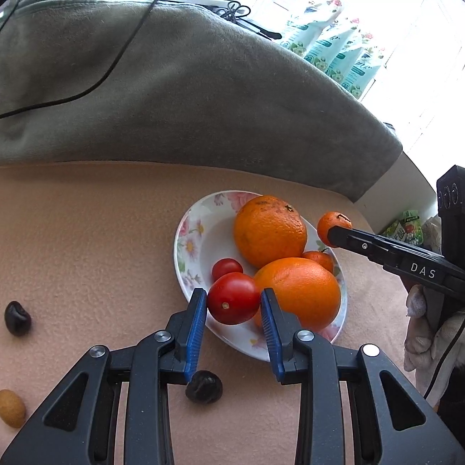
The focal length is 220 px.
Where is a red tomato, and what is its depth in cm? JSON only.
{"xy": [233, 299], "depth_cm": 11.4}
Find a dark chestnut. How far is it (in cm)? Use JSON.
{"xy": [205, 386], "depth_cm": 11.7}
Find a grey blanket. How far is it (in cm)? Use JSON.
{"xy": [197, 91], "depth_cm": 17.3}
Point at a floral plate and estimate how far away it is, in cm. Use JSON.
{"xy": [203, 239], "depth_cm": 19.4}
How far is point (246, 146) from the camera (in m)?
0.26
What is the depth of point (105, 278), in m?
0.15
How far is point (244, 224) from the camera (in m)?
0.19
